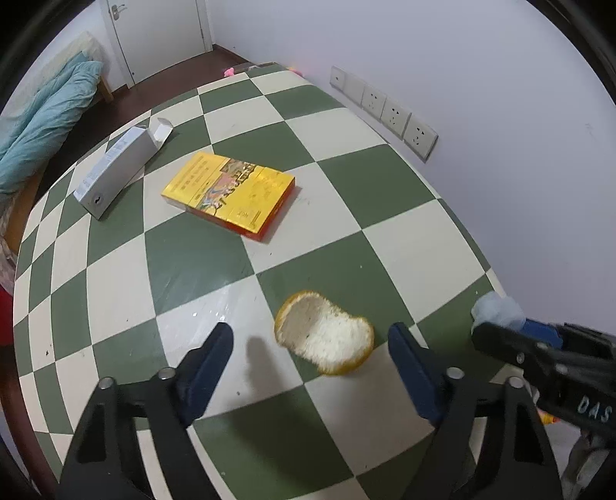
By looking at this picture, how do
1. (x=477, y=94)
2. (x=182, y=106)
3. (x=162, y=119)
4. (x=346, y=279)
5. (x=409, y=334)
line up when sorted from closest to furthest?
1. (x=409, y=334)
2. (x=346, y=279)
3. (x=162, y=119)
4. (x=182, y=106)
5. (x=477, y=94)

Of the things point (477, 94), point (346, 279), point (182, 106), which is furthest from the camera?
point (477, 94)

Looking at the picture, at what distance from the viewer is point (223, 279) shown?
14.9 centimetres

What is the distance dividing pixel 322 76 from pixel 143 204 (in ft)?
2.59

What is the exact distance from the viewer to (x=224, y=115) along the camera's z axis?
224mm

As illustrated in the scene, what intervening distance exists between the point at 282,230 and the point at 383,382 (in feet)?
0.40

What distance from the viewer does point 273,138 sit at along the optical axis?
20.4 cm

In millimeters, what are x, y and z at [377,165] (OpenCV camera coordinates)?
(60, -84, 191)

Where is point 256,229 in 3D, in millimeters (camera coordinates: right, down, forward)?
(-35, -21, 150)

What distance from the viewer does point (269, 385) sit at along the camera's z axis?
124 millimetres

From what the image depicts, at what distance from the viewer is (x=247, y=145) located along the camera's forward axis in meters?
0.20

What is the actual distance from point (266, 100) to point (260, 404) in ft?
1.00

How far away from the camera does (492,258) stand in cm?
44.0

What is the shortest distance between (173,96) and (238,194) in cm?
160.6

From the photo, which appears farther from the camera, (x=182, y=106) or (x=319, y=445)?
(x=182, y=106)

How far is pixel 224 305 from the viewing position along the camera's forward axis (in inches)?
5.59

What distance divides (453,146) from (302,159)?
0.42 metres

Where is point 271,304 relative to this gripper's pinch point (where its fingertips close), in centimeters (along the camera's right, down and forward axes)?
(-2.4, -0.8, 1.3)

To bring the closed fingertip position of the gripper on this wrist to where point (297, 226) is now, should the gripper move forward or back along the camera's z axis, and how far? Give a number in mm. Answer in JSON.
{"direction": "forward", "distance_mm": 34}

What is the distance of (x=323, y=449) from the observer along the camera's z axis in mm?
108

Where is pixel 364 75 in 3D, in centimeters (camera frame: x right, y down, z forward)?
(15.1, -52.2, 49.7)

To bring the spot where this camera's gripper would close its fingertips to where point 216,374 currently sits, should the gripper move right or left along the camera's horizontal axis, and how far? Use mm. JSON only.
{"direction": "left", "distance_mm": 40}

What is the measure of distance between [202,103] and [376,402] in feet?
1.22

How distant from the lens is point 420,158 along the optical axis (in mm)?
514

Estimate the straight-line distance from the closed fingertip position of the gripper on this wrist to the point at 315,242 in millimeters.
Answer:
56

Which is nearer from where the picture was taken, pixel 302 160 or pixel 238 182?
pixel 238 182

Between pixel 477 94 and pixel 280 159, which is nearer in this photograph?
pixel 280 159
